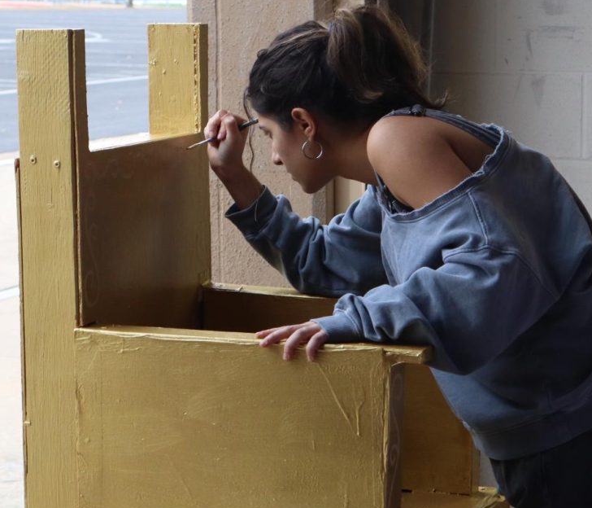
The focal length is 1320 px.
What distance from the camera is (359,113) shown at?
2058mm

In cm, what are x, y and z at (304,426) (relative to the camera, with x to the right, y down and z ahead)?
(1, 23, 176)

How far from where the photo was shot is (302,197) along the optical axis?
10.1ft

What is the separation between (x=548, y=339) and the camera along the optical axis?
1965 millimetres

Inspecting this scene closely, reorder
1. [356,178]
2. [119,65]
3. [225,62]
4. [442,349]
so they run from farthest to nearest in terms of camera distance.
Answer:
[119,65], [225,62], [356,178], [442,349]

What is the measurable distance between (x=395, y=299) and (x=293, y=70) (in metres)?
0.49

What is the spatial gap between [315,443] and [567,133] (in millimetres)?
1772

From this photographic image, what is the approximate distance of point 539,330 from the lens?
1969 millimetres

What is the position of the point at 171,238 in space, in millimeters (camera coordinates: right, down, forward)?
(-212, -26, 2243)

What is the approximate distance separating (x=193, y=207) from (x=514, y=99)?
4.23 feet

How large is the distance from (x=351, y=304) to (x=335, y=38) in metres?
0.49

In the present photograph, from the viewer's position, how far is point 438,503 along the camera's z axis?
2.18 meters

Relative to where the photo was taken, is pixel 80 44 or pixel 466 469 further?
pixel 466 469

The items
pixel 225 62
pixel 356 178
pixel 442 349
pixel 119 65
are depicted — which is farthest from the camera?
pixel 119 65

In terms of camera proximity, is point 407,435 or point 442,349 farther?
point 407,435

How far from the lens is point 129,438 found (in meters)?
1.86

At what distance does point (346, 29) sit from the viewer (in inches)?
80.8

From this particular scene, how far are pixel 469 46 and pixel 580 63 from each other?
28 centimetres

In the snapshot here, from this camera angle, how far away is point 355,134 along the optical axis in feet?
6.77

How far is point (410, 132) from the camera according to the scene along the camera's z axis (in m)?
1.89

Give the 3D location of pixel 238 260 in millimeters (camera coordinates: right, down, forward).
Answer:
(-136, 16, 3132)

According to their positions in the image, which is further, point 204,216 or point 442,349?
point 204,216

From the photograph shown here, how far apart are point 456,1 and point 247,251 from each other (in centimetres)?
85
